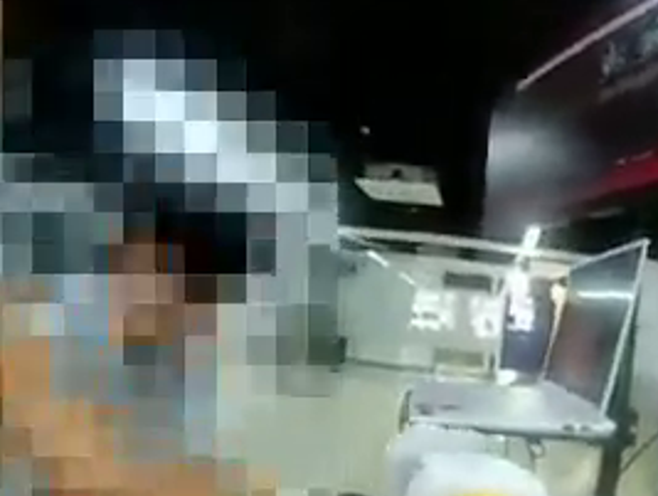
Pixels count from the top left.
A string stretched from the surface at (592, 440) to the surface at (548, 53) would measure 66.4 cm.
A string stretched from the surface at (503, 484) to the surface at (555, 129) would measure 71.3 cm.
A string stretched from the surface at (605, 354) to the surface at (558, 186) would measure 27.5 cm.
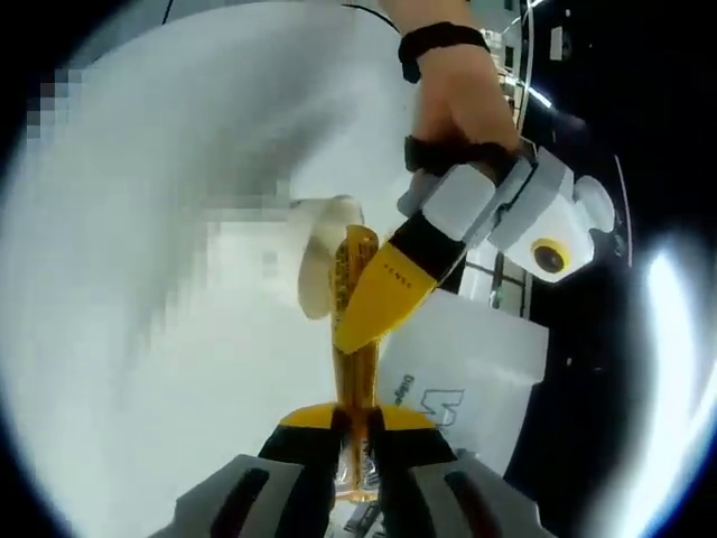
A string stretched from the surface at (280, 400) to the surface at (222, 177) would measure 24.9 cm.
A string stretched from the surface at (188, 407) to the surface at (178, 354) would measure 4.8 cm.
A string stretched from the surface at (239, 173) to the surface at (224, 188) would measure 1.5 cm.
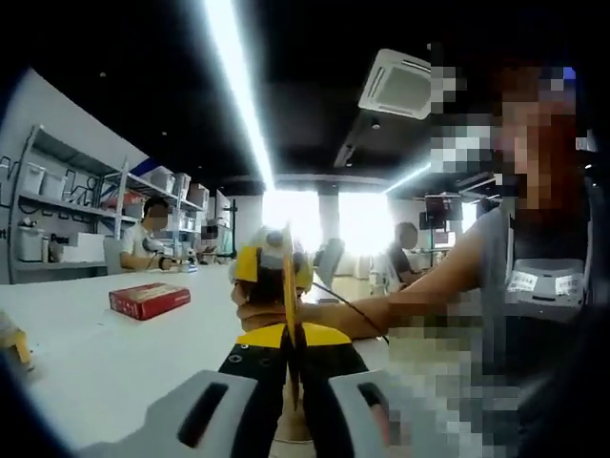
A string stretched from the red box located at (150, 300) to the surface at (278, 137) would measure 339.8 cm.
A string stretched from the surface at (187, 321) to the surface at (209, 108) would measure 276.8 cm.
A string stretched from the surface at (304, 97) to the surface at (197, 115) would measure 152.7 cm.
